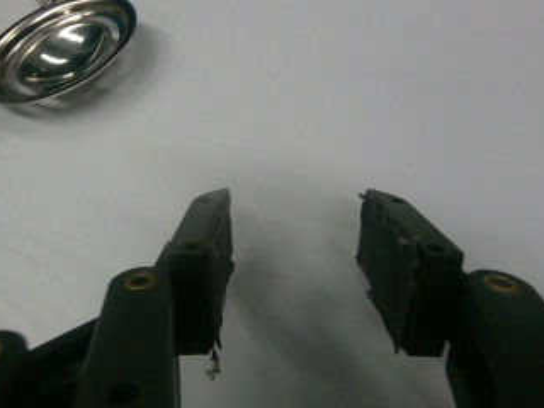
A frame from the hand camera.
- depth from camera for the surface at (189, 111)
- 150 mm.
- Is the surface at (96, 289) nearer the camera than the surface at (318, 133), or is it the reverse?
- The surface at (96, 289).
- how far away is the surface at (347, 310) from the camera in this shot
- 108 mm.
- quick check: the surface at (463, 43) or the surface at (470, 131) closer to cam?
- The surface at (470, 131).
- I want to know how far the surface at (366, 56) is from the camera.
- 164 mm.
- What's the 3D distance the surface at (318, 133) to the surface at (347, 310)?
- 67 mm.
